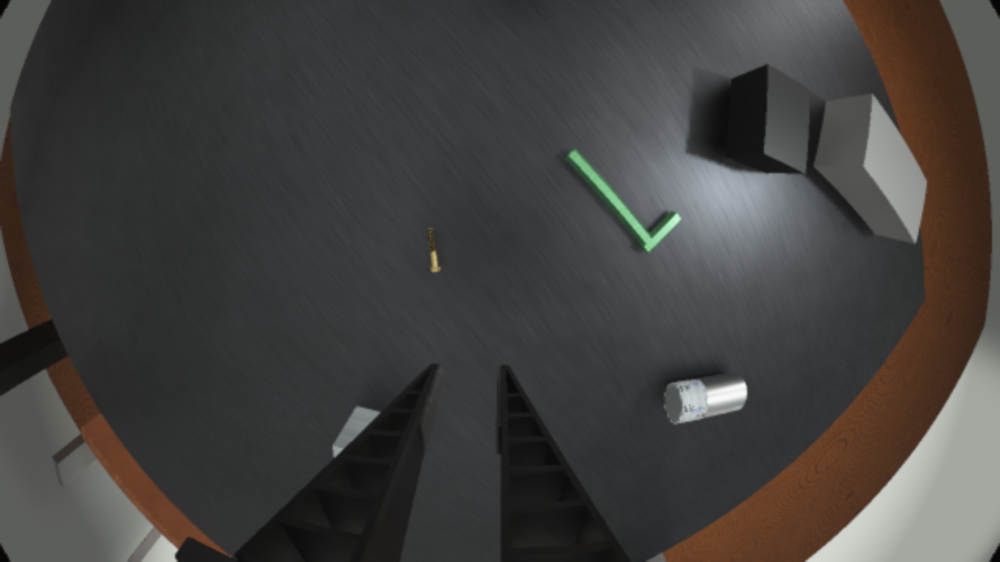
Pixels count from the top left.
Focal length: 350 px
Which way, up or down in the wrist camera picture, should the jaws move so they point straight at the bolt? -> I'd say up.
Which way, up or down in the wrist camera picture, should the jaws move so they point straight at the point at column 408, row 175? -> I'd say up.
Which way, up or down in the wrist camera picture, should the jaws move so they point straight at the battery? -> I'd say down.
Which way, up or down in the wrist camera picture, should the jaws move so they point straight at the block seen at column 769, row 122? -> I'd say up.
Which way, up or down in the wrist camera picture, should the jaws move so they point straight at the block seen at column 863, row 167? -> I'd say up.
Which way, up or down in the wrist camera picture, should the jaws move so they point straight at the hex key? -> I'd say up.
